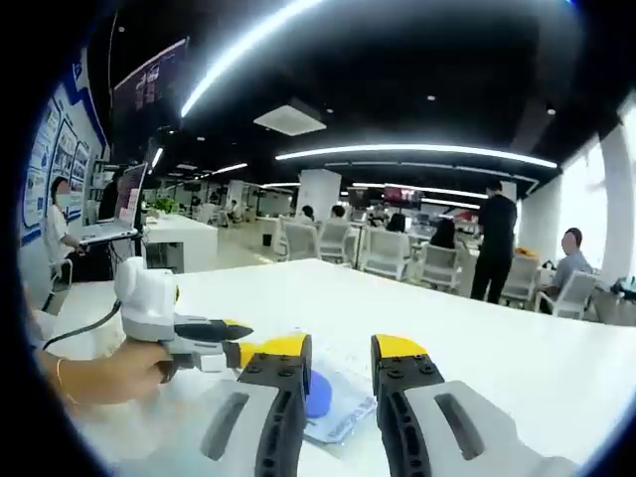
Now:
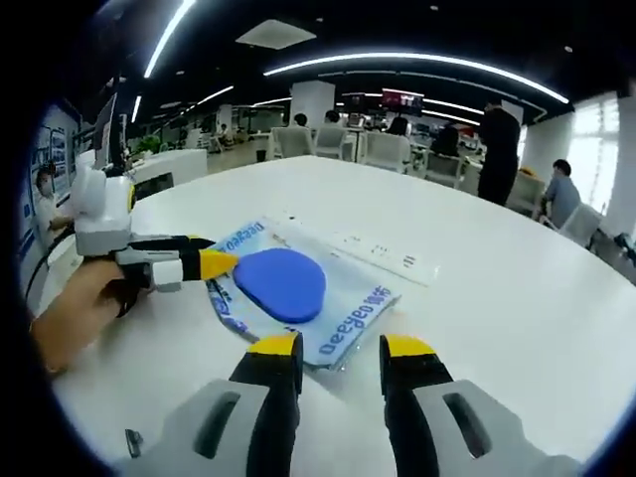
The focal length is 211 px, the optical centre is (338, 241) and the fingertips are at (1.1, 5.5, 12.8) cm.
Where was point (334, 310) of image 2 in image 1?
[337, 411]
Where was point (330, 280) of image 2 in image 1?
[335, 390]
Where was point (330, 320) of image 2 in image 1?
[335, 417]
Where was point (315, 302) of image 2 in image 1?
[324, 406]
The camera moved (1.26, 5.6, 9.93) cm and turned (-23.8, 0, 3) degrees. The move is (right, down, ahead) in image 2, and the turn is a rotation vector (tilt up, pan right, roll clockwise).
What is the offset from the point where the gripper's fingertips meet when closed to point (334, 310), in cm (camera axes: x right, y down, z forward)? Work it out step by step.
Match in image 1: (337, 411)
Lens distortion: too large to triangulate
Depth by eye: about 17.7 cm
Right of the camera: about -0.4 cm
Down from the camera: about 6.0 cm
Offset = (right, down, depth) - fingertips = (-0.4, 6.0, 17.7) - (1.1, 5.5, 12.8) = (-1.5, 0.5, 4.9) cm
Between the fingers? no
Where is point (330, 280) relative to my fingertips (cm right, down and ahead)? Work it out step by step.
Match in image 1: (335, 390)
Lens distortion: too large to triangulate
Depth by eye: about 21.0 cm
Right of the camera = (x - centre x) * depth / focal length = (330 - 338) * 21.0 / 211 = -0.8 cm
Down from the camera = (y - centre y) * depth / focal length = (280 - 241) * 21.0 / 211 = 3.9 cm
Offset = (right, down, depth) - fingertips = (-0.8, 3.9, 21.0) - (1.1, 5.5, 12.8) = (-1.9, -1.6, 8.2) cm
Between the fingers? no
